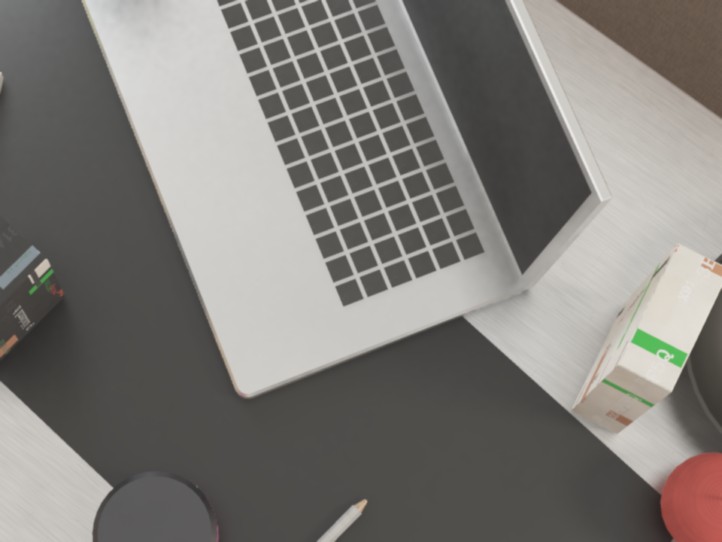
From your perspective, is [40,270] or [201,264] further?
[201,264]

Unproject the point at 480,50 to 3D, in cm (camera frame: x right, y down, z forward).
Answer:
(8.1, -14.9, 119.0)

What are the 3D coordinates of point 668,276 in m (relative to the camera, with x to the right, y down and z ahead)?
(0.195, 0.004, 1.114)

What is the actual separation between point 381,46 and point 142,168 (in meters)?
0.20

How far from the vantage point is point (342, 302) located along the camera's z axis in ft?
4.14

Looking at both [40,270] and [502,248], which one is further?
[502,248]

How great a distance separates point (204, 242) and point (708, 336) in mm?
370

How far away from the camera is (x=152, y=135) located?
128.7cm

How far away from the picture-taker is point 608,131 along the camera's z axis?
1.32 m

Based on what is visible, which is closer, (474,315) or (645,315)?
(645,315)

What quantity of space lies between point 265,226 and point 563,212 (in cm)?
23.9

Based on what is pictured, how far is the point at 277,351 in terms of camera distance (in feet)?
4.11

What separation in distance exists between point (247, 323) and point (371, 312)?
0.295ft

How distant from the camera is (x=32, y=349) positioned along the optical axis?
4.122 feet

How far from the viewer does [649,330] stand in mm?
1105

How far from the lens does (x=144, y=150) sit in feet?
4.21

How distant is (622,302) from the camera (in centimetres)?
128.8
